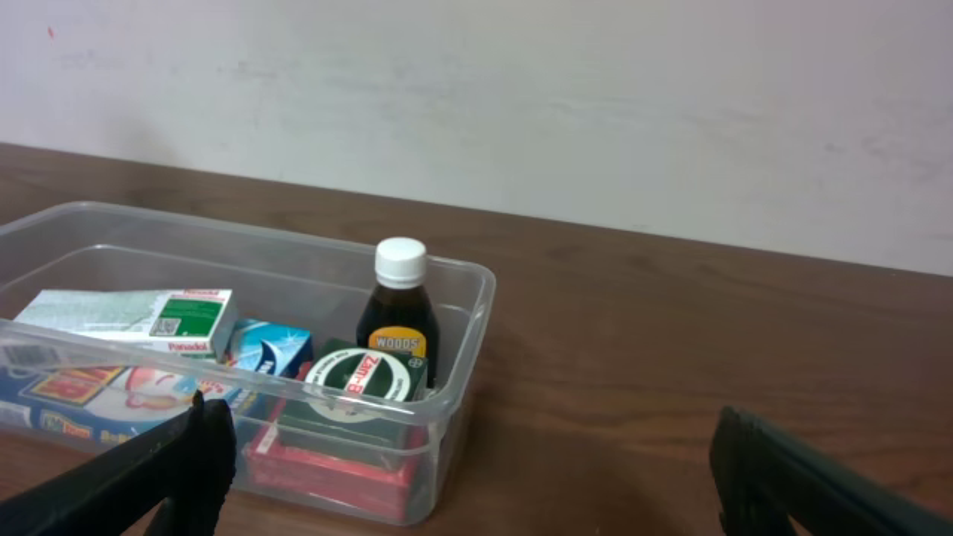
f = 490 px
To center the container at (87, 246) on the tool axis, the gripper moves 11.1 inches to the left and 2.4 inches down.
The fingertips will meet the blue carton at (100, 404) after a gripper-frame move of 8.5 inches to the left, 4.6 inches down and 5.7 inches forward.
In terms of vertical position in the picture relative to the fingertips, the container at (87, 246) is further up.
